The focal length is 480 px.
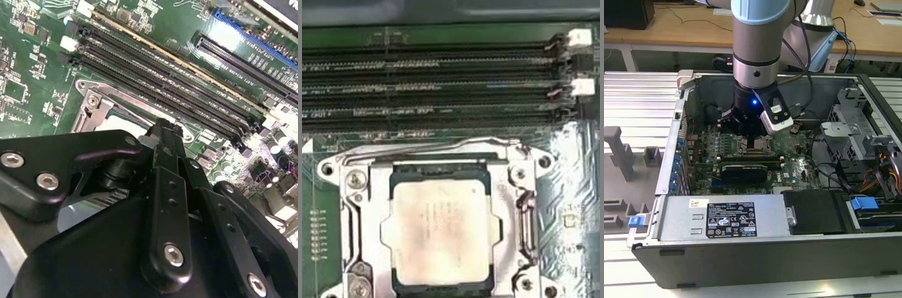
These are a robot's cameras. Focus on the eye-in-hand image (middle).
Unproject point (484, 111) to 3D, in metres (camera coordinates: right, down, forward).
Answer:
(0.014, -0.016, 0.210)

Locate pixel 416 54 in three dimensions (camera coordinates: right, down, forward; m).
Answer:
(-0.015, -0.041, 0.207)

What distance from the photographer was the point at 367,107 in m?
0.204

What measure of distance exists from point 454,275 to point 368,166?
0.189 feet

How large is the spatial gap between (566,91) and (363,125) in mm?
86

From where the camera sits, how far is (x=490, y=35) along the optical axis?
8.42 inches

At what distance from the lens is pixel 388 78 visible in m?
0.204

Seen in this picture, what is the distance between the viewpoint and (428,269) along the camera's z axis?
0.194 metres

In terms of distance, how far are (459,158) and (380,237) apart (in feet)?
0.156

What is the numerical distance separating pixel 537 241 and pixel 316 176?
9.7 centimetres

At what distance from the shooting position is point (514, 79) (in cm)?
21.3

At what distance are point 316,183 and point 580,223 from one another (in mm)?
115

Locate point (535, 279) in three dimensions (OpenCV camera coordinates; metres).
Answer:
(0.035, 0.055, 0.202)

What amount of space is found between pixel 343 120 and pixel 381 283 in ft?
0.231

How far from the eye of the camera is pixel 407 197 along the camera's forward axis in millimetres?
196

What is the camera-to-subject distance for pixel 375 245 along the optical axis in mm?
194

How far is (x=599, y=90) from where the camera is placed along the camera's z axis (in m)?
0.221

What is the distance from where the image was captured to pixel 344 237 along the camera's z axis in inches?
7.64
